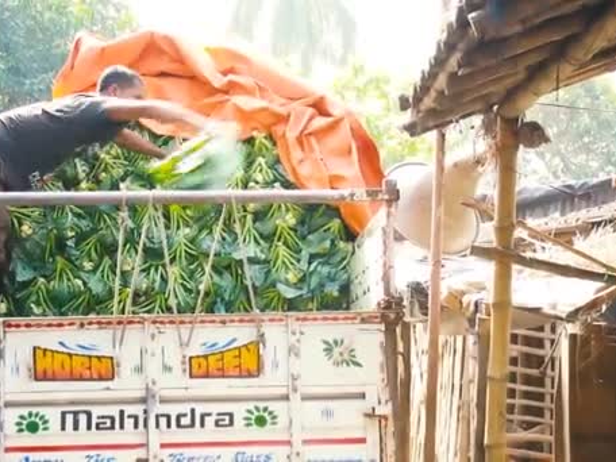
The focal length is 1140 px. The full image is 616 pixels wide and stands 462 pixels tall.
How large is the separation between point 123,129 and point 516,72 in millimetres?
2646

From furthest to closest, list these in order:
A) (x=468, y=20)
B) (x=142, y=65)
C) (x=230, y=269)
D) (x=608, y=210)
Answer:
(x=608, y=210) → (x=142, y=65) → (x=230, y=269) → (x=468, y=20)

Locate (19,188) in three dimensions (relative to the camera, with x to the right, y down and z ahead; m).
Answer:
(-1.55, -0.23, 6.12)

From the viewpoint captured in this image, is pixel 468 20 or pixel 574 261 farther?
pixel 574 261

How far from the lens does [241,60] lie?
7205mm

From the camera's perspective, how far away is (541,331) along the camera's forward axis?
9.66m

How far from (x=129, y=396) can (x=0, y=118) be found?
196cm

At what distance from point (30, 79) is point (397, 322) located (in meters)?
10.7

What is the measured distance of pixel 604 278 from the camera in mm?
5027

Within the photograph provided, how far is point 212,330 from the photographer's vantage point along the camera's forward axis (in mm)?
5099

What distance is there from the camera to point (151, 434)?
502 centimetres

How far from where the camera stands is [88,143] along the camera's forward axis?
6.25m

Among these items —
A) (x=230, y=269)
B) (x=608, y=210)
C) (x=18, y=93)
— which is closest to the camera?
(x=230, y=269)

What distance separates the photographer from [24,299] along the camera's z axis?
19.4ft

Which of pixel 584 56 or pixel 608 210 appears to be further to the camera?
pixel 608 210

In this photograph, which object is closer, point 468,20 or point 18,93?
point 468,20

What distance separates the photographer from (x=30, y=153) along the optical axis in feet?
20.1

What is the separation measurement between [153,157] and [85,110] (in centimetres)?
51

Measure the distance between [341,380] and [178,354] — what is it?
29.1 inches

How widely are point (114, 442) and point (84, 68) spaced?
293 cm

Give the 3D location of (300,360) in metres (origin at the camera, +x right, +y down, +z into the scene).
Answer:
(-0.03, 0.58, 5.12)

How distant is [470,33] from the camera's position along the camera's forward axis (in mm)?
3787

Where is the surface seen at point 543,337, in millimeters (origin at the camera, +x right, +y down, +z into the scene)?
(2001, 900, 9634)
